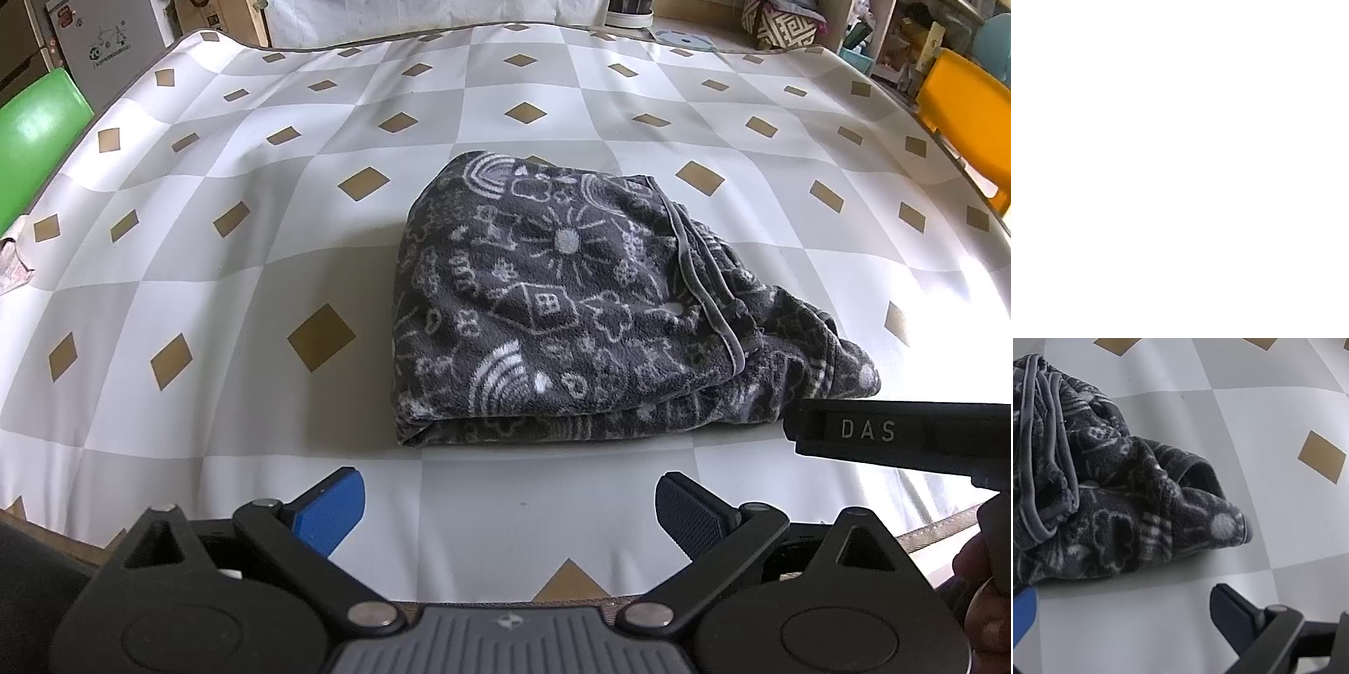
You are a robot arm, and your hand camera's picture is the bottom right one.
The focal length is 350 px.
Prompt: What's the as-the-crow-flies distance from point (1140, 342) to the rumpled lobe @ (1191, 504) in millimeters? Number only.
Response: 245

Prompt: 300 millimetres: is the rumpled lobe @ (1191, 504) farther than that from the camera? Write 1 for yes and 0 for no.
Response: 0

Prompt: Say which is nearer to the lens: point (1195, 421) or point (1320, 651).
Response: point (1320, 651)

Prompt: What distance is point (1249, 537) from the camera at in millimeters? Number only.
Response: 235

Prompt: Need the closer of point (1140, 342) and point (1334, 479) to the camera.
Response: point (1334, 479)

